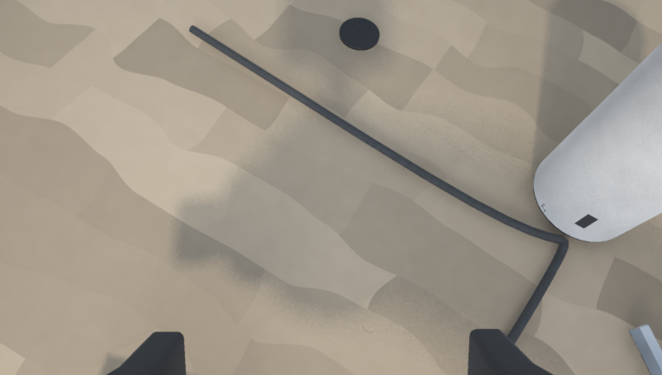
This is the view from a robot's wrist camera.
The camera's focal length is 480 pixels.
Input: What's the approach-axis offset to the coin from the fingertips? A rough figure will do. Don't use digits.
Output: eighteen centimetres
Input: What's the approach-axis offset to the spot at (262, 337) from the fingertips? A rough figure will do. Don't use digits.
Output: eight centimetres
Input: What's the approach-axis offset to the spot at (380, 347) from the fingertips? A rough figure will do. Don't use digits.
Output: eight centimetres
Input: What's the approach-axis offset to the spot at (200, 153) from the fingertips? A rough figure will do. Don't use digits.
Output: thirteen centimetres
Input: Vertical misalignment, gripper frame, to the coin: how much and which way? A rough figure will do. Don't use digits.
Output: up by eleven centimetres
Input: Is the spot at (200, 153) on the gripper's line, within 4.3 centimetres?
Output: nope
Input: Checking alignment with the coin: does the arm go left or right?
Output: right
